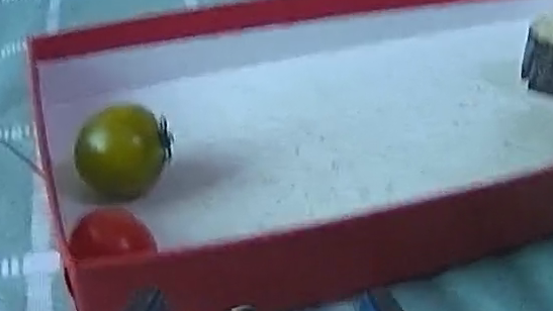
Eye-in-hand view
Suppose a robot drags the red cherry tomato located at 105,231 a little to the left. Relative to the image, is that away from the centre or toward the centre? away from the centre
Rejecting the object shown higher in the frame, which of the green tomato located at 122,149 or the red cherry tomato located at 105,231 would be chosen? the red cherry tomato
